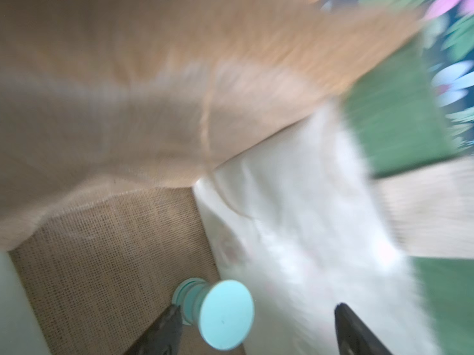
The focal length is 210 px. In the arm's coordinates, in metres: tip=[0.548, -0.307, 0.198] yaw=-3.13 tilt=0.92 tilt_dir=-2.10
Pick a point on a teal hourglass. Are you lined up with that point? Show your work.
Teal hourglass: pixel (221, 313)
Spot straight below the gripper: (174, 282)
Error right in the image ≈ 0.013 m
Error up in the image ≈ -0.014 m
Image right, in the arm's axes = (cos(yaw), sin(yaw)) = (cos(-3.13), sin(-3.13)) = (-1.000, -0.012)
Image up, in the arm's axes = (-sin(yaw), cos(yaw)) = (0.012, -1.000)
Move = error right × image right + error up × image up = 0.013 × (-1.000, -0.012) + (-0.014) × (0.012, -1.000) = (-0.013, 0.014) m
New position = tip + move = (0.548, -0.307) + (-0.013, 0.014) = (0.535, -0.293) m
Length of the move = √((-0.013)² + 0.014²) = 0.019 m
Lined up (within 0.02 m)? 0.019 < 0.02, so yes
